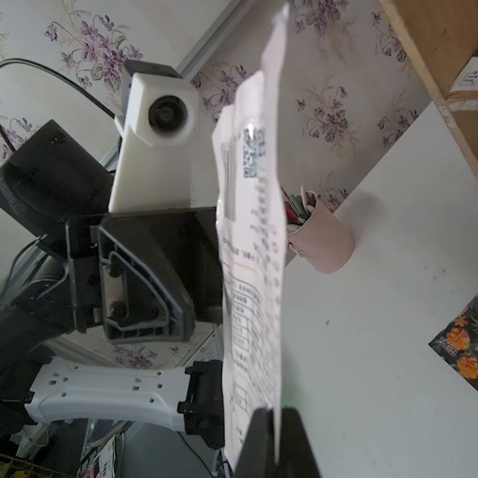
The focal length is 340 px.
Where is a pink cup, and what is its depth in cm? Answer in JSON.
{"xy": [322, 240], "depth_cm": 58.2}
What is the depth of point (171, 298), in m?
0.16
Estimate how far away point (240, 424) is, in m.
0.13
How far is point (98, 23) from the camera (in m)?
0.56
